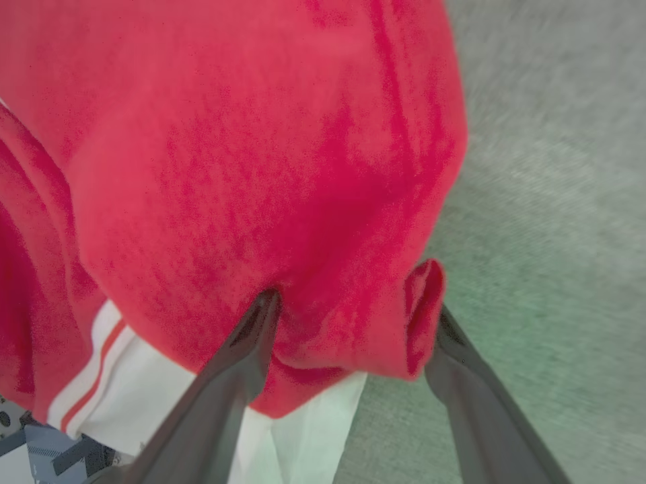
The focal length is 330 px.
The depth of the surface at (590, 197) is 10.5 cm.
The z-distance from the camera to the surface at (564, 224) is 10.7 cm.
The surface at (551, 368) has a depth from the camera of 11.1 cm.
